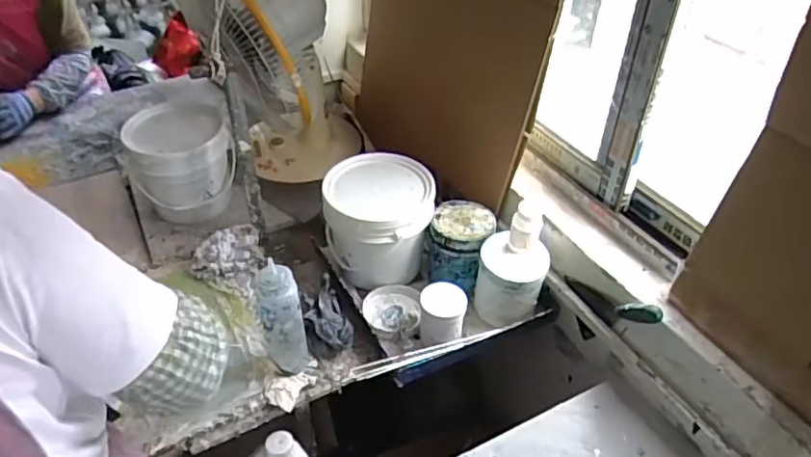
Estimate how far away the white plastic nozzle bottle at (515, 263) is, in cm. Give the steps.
Edge pixels: (523, 199), (504, 325)
True span ~ 22.0 cm
Span in the image = sqrt((523 - 504)**2 + (325 - 199)**2) = 127 px
Focal length ~ 610 px
Distance = focal length * true span / span in the image = 610 * 22.0 / 127 = 105.7 cm
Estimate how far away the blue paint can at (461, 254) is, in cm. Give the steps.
Edge pixels: (471, 201), (440, 282)
True span ~ 16.2 cm
Span in the image = sqrt((471 - 440)**2 + (282 - 201)**2) = 87 px
Distance = focal length * true span / span in the image = 610 * 16.2 / 87 = 113.6 cm
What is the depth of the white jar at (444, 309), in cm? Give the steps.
Edge pixels: (442, 281), (442, 343)
True span ~ 10.5 cm
Span in the image = 343 - 281 = 62 px
Distance = focal length * true span / span in the image = 610 * 10.5 / 62 = 103.3 cm
